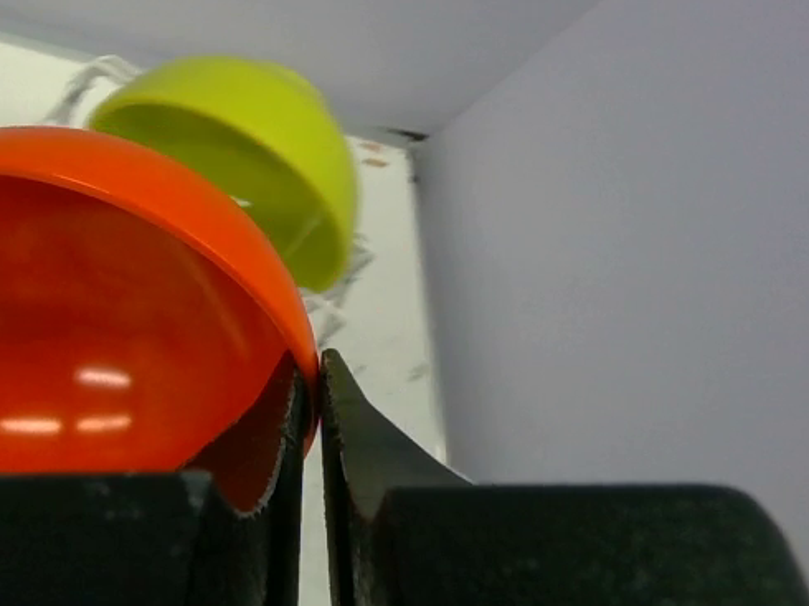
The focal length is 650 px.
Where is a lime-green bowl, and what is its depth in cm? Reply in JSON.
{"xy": [243, 121], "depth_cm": 20.6}
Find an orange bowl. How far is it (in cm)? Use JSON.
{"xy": [45, 298], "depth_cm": 17.3}
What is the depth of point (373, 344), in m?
0.617
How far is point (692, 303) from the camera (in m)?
0.470
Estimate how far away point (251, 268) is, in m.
0.120
